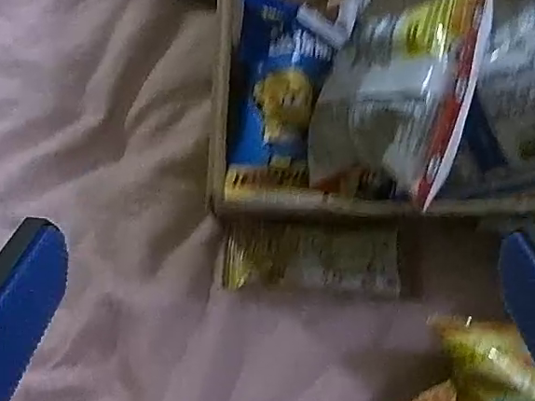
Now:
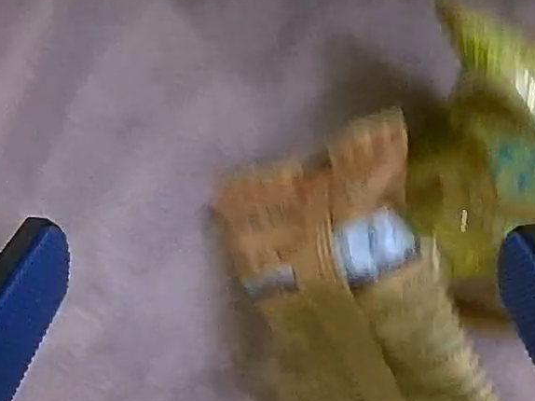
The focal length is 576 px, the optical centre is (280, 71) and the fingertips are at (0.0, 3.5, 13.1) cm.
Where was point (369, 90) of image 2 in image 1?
[430, 372]
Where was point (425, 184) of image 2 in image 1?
out of view
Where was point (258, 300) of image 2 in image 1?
out of view
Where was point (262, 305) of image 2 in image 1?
out of view
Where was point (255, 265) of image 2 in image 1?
out of view
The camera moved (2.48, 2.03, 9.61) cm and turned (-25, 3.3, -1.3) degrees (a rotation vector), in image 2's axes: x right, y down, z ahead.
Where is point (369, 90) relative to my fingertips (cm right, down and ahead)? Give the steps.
Match in image 1: (430, 372)
Lens distortion: too large to triangulate
Depth ≈ 17.4 cm
Right of the camera = (x - centre x) × depth / focal length = (369 - 280) × 17.4 / 576 = 2.7 cm
Down from the camera = (y - centre y) × depth / focal length = (90 - 71) × 17.4 / 576 = 0.6 cm
Offset = (right, down, depth) - fingertips = (2.7, 0.6, 17.4) - (0.0, 3.5, 13.1) = (2.7, -2.9, 4.3) cm
Would closing now pinch that exact spot? no
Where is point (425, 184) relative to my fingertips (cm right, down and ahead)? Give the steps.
Match in image 1: out of view, so can't triangulate
Depth ≈ 14.2 cm
Right of the camera ≈ 3.7 cm
Down from the camera ≈ 2.9 cm
Offset = (right, down, depth) - fingertips = (3.7, 2.9, 14.2) - (0.0, 3.5, 13.1) = (3.7, -0.6, 1.1) cm
Would closing now pinch that exact spot? maybe
